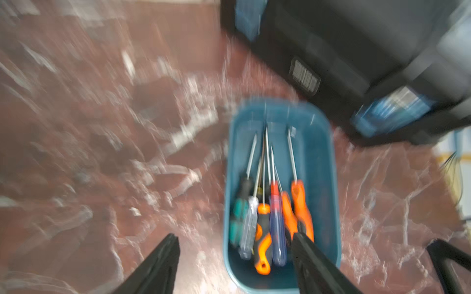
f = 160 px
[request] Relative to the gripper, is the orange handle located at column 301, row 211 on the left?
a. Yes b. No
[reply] b
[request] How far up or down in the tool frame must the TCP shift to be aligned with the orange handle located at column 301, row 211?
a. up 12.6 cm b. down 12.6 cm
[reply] b
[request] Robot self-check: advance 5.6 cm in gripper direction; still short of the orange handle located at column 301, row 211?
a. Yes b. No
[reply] a
